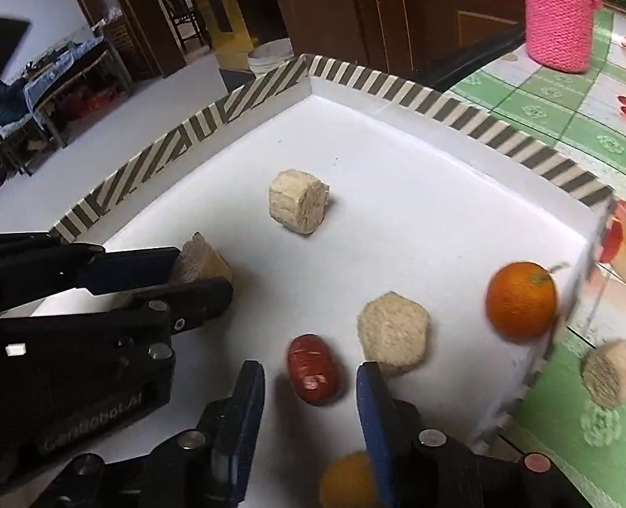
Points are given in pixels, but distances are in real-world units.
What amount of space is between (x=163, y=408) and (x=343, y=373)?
3.16 inches

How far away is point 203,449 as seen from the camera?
68 mm

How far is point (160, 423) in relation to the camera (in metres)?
0.132

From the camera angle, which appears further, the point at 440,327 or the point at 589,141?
the point at 589,141

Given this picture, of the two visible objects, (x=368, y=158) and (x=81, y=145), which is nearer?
(x=368, y=158)

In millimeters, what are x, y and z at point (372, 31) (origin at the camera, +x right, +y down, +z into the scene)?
(222, -835, 1145)

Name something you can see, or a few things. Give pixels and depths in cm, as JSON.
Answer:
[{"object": "red date", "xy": [313, 371], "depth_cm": 12.4}, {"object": "orange", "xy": [521, 301], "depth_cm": 11.4}, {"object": "yellow-orange fruit", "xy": [348, 487], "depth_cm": 9.1}]

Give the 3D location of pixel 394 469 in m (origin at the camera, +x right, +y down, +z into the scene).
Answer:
(0.018, 0.046, 0.066)

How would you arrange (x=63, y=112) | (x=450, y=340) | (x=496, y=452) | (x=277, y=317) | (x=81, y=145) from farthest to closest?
(x=63, y=112), (x=81, y=145), (x=277, y=317), (x=450, y=340), (x=496, y=452)

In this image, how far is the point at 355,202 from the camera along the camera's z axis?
0.188m

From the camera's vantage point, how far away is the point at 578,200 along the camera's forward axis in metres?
0.146

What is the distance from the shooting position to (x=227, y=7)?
1.573 m

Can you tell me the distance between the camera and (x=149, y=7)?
2.583m

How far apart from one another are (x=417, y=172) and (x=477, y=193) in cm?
3.6

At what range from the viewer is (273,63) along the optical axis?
1572 millimetres

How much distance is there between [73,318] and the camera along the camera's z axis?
0.088 metres

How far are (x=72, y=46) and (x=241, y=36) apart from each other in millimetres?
2889

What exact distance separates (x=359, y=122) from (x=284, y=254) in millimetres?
113
